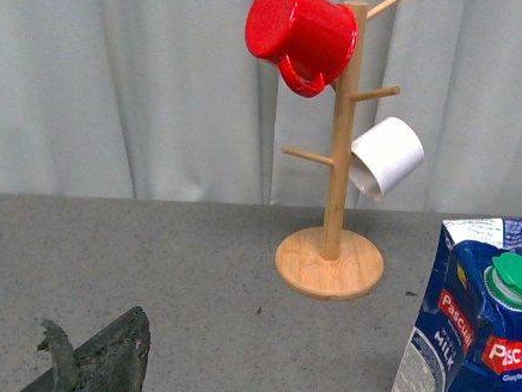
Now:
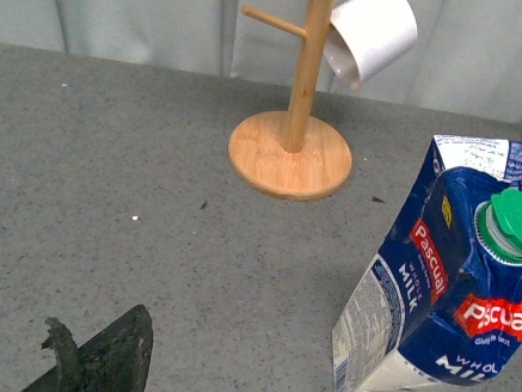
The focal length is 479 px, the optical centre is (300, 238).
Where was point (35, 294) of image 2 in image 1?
out of view
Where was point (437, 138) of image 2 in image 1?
[445, 222]
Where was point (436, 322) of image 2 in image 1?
[469, 367]
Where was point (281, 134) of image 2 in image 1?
[319, 246]
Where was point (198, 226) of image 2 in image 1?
[256, 329]
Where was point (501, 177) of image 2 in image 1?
[500, 246]
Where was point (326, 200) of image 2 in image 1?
[365, 298]
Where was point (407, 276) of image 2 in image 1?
[442, 340]
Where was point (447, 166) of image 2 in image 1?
[456, 241]
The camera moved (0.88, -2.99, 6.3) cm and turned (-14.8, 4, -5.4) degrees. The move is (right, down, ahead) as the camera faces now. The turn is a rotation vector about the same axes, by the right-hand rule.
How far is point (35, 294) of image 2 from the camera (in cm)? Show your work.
Same point in image 1: out of view, so can't triangulate
Estimated depth ≈ 35.3 cm
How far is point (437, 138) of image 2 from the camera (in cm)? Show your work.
Same point in image 1: (445, 222)
Lens distortion: small
With the camera's turn undone = (445, 222) rotated by (14.8, -4, 5.4) degrees = (421, 109)
Disparity in y = 109 − 138 = -29 px
Pixels from centre = 109 − 238 = -129 px
Depth = (focal length × move down − pixels from centre × move ahead) / disparity = (479 × (-2.99) − (-129) × 6.3) / (-29) = (-1432.21 − (-812.7)) / (-29) = -619.51 / (-29) = 21.4 cm
